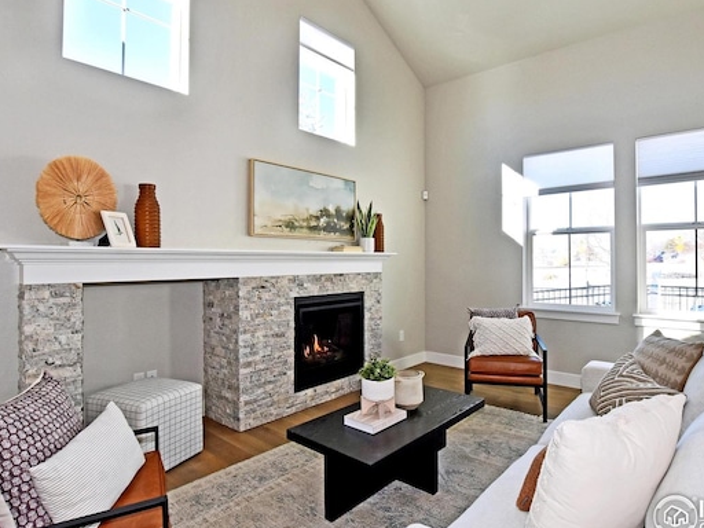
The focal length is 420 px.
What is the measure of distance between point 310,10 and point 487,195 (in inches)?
107

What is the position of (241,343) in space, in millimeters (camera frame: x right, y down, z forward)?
(-852, 619, 3356)

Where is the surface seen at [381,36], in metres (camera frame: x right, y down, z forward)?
(0.36, -2.67, 4.98)

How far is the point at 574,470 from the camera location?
39.2 inches

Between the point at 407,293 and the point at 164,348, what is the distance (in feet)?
9.36

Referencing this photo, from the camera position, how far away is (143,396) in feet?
8.95

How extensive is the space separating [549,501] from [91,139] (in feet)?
10.5

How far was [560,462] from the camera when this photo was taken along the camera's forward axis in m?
1.02

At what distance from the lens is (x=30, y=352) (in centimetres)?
247

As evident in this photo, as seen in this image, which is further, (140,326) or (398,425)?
(140,326)

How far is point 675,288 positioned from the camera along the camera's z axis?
3708 millimetres

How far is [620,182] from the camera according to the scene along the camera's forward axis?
3.97 m

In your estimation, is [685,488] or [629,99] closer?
[685,488]

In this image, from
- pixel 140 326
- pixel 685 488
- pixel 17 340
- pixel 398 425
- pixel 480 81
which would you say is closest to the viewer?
pixel 685 488

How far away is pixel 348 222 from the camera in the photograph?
4.51m

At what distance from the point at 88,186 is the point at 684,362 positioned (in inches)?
136

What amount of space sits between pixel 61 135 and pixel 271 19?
208 centimetres

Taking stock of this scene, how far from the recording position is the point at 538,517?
1066 mm

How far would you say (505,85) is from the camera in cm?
477

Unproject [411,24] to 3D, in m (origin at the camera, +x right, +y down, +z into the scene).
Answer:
(0.69, -2.70, 4.75)

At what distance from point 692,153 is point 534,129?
1.49 m

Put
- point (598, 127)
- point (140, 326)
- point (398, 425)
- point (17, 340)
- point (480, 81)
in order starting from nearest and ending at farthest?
point (398, 425), point (17, 340), point (140, 326), point (598, 127), point (480, 81)

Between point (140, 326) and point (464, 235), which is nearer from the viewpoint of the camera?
point (140, 326)
